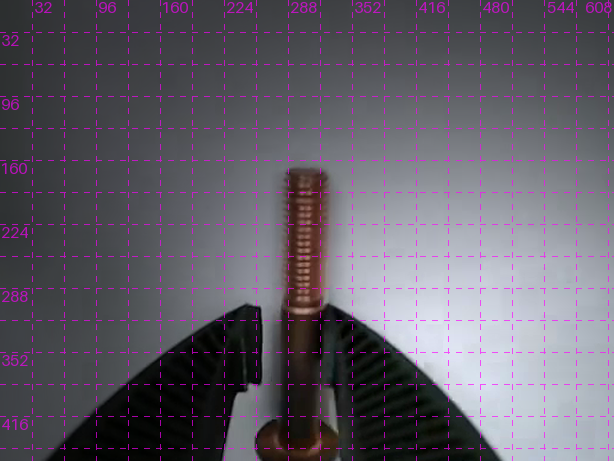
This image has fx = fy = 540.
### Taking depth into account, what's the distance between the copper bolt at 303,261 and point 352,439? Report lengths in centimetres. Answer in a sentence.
The copper bolt at 303,261 and point 352,439 are 4.3 centimeters apart.

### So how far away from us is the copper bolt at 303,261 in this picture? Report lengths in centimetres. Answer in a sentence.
By my estimate, the copper bolt at 303,261 is 12.1 centimeters from the camera.

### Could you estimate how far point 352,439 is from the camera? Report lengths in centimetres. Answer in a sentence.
The photo places point 352,439 at a depth of 8.9 centimeters.

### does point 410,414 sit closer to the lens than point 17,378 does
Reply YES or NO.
YES

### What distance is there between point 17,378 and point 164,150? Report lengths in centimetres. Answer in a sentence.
distance from point 17,378 to point 164,150 is roughly 8.4 centimeters

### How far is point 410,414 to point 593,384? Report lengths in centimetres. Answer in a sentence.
Going straight from point 410,414 to point 593,384 covers 5.7 centimeters.

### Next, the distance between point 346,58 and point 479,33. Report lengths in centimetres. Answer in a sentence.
The distance from point 346,58 to point 479,33 is 2.6 centimeters.

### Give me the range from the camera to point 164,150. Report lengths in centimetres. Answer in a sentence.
The range from the camera to point 164,150 is 12.2 centimeters.

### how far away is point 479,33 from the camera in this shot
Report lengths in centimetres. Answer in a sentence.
By my estimate, point 479,33 is 10.6 centimeters from the camera.

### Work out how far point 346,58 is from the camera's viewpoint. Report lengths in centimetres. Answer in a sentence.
The photo places point 346,58 at a depth of 11.1 centimeters.

